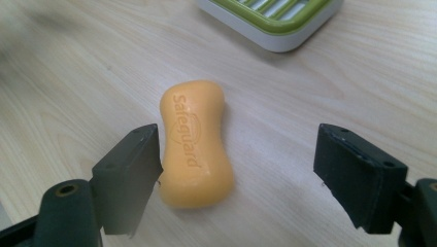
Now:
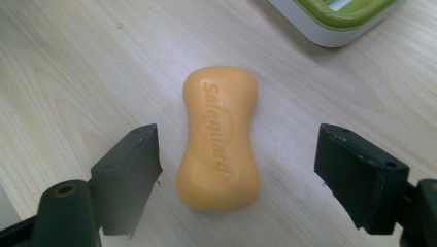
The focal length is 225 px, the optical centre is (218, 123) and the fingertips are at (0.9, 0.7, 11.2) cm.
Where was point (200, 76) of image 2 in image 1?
[171, 91]
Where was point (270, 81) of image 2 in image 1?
[238, 89]
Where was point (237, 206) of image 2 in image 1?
[212, 198]
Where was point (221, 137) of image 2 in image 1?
[190, 137]
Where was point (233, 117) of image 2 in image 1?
[200, 119]
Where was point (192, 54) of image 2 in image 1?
[169, 79]
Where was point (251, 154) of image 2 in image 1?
[226, 153]
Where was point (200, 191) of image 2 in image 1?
[176, 188]
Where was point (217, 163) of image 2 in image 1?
[189, 160]
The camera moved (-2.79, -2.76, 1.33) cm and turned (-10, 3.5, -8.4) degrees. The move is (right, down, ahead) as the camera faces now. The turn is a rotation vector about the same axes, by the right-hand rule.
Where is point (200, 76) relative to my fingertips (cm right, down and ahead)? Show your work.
Match in image 1: (171, 91)
Lens distortion: small
Corrected for the turn = (171, 91) rotated by (10, -3.5, 8.4) degrees = (163, 41)
Shift in x = 163 - 200 = -37 px
Pixels from centre = 163 - 218 = -55 px
Depth = (focal length × move right - pixels from centre × move ahead) / shift = (225 × (-2.79) - (-55) × 1.33) / (-37) = (-627.75 - (-73.15)) / (-37) = -554.6 / (-37) = 15.0 cm
Right of the camera = (x - centre x) × depth / focal length = (200 - 218) × 15.0 / 225 = -1.2 cm
Down from the camera = (y - centre y) × depth / focal length = (76 - 123) × 15.0 / 225 = -3.1 cm
From the fingertips = (right, down, depth) - fingertips = (-1.2, -3.1, 15.0) - (0.9, 0.7, 11.2) = (-2.1, -3.8, 3.8) cm
Between the fingers? no
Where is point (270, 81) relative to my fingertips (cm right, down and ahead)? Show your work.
Match in image 1: (238, 89)
Lens distortion: small
Corrected for the turn = (238, 89) rotated by (10, -3.5, 8.4) degrees = (233, 50)
Shift in x = 233 - 270 = -37 px
Pixels from centre = 233 - 218 = 15 px
Depth = (focal length × move right - pixels from centre × move ahead) / shift = (225 × (-2.79) - 15 × 1.33) / (-37) = (-627.75 - 19.95) / (-37) = -647.7 / (-37) = 17.5 cm
Right of the camera = (x - centre x) × depth / focal length = (270 - 218) × 17.5 / 225 = 4.0 cm
Down from the camera = (y - centre y) × depth / focal length = (81 - 123) × 17.5 / 225 = -3.3 cm
From the fingertips = (right, down, depth) - fingertips = (4.0, -3.3, 17.5) - (0.9, 0.7, 11.2) = (3.1, -4.0, 6.3) cm
Between the fingers? no
